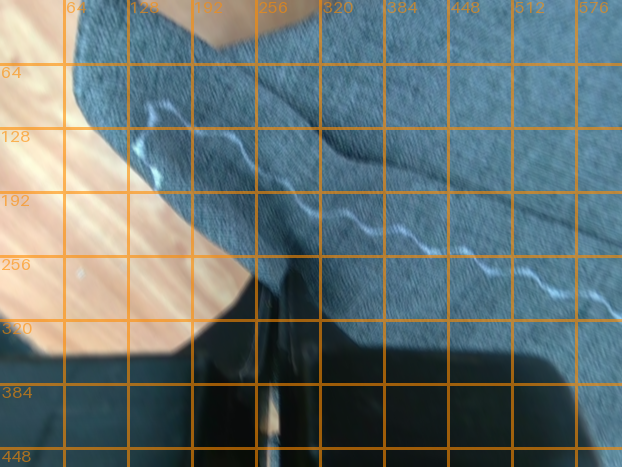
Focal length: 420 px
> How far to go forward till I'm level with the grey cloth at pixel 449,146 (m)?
0.027 metres
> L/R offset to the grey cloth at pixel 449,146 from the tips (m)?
right by 0.058 metres
